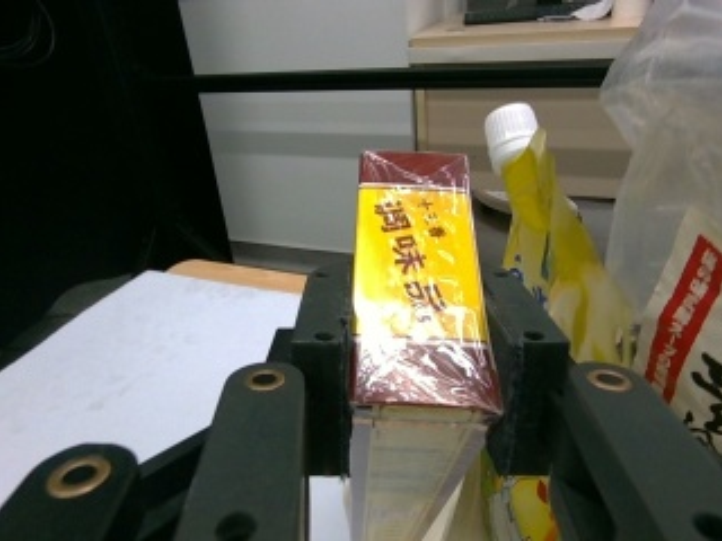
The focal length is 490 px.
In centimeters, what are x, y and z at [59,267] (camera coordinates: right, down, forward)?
(-86.9, -1.0, 140.8)

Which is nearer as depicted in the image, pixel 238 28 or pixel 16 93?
pixel 16 93

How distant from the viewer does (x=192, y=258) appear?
59.19 inches

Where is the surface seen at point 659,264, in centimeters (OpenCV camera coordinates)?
(10.3, -0.2, 16.7)

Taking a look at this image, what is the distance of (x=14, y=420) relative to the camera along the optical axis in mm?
370

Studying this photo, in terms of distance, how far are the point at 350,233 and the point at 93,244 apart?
777mm

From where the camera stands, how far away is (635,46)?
0.162 metres

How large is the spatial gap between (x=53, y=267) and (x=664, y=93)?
157.8 centimetres

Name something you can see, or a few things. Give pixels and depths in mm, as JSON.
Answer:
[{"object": "white cap", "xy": [511, 131], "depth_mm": 182}]

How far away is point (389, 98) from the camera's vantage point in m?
1.337

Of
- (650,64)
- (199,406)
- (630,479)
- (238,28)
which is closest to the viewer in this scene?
(630,479)

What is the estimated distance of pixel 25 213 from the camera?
4.158 feet

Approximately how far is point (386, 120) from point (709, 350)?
129.8cm

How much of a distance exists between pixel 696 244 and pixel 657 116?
1.63 inches

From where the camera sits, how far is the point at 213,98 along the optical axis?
4.952 ft

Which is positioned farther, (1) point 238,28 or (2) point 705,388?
(1) point 238,28

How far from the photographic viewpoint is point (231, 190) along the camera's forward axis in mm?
1663

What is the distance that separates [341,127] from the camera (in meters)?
1.422
